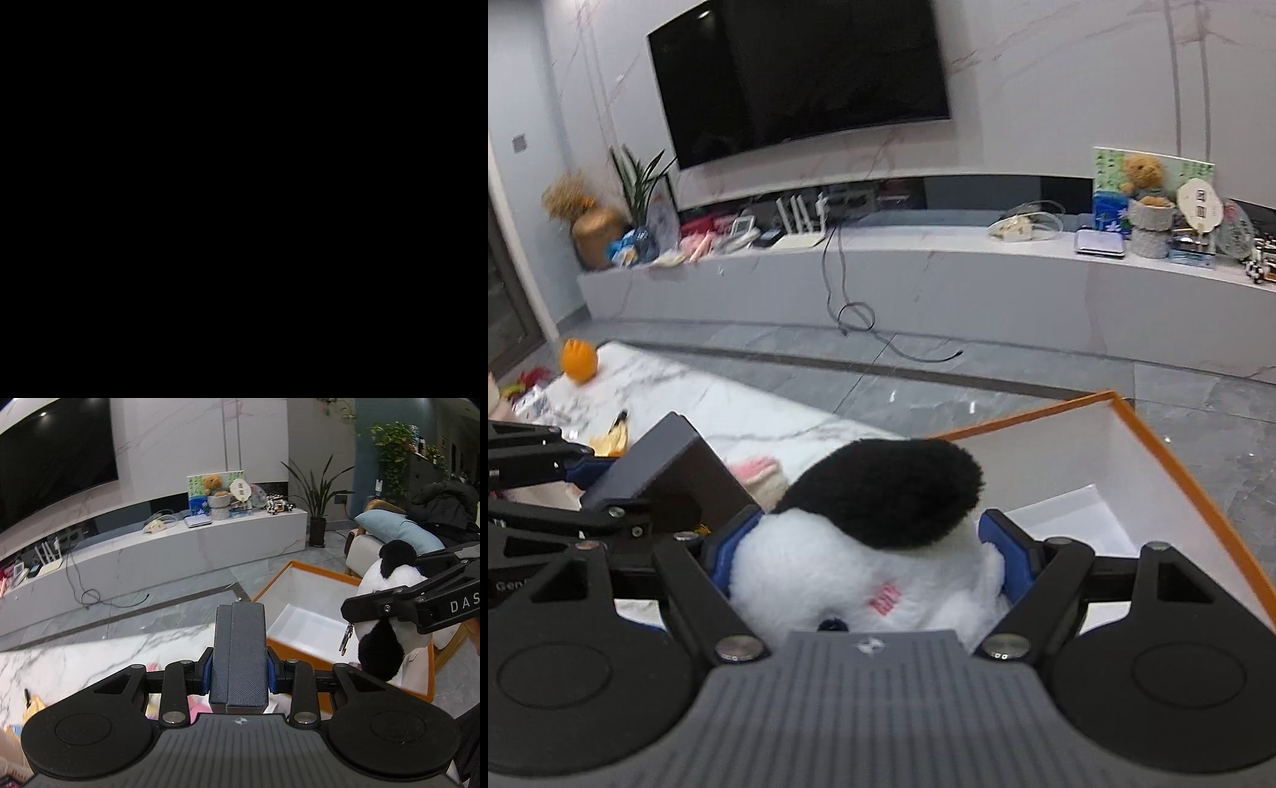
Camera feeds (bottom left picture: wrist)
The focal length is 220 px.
the depth at the grey case @ (239, 653)? Tell me briefly. 0.13 m, roughly.
The spot at pixel (146, 552) and the box @ (296, 566): which is further from the camera? Tell me briefly. I'd go with the spot at pixel (146, 552).
please estimate depth for the spot at pixel (290, 454)
Tell me briefly. I'd say 1.44 m.
Does the gap between the lens and the spot at pixel (250, 451) exceed 0.9 m? Return a boolean. True
distance from camera to the spot at pixel (264, 460)? Tell me briefly. 1.40 m.
the depth at the spot at pixel (290, 501)? Tell me briefly. The spot at pixel (290, 501) sits about 1.56 m away.
Nearer to camera: the spot at pixel (294, 482), or the spot at pixel (275, 673)? Tell me briefly. The spot at pixel (275, 673) is the nearer one.
